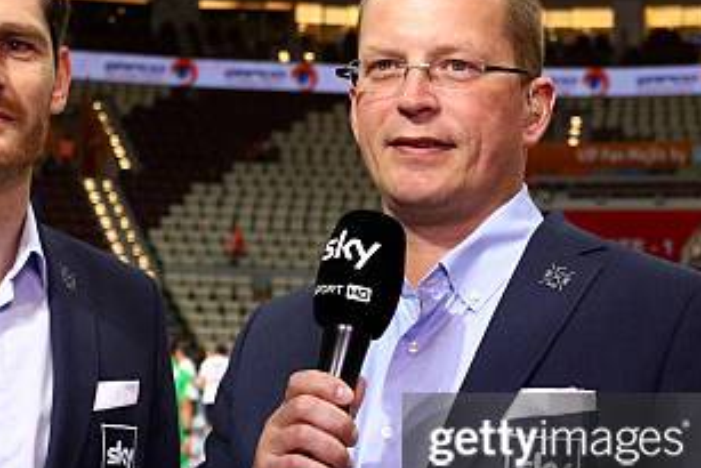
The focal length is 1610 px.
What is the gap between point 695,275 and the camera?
8.16 ft

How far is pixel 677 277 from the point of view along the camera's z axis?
249cm

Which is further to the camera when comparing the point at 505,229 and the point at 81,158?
the point at 81,158

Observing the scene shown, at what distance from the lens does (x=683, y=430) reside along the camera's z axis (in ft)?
7.92

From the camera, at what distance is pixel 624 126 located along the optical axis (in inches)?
1574

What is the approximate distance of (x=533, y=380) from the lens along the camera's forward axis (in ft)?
7.99

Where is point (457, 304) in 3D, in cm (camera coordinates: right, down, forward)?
(17, 11, 259)

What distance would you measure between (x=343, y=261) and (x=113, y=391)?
2.21ft

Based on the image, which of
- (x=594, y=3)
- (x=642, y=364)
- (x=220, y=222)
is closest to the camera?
(x=642, y=364)

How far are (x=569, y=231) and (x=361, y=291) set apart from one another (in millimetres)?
429

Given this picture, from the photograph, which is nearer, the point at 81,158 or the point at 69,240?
the point at 69,240

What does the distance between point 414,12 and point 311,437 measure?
0.76 m

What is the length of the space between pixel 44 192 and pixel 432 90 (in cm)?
3212

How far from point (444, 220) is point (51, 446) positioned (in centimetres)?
79

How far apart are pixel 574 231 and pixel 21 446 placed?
1021 mm

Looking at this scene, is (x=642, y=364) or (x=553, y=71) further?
(x=553, y=71)

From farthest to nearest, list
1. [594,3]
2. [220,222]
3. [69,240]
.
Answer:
[594,3], [220,222], [69,240]

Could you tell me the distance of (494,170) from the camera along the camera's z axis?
2.61 metres

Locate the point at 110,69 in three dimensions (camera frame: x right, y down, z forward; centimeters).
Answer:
(-553, -379, 3708)

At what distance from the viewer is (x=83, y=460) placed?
2.82 metres

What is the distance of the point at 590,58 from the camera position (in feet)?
127

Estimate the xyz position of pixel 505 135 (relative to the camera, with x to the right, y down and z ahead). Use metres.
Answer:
(0.25, -0.16, 2.62)

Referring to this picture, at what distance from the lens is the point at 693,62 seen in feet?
127
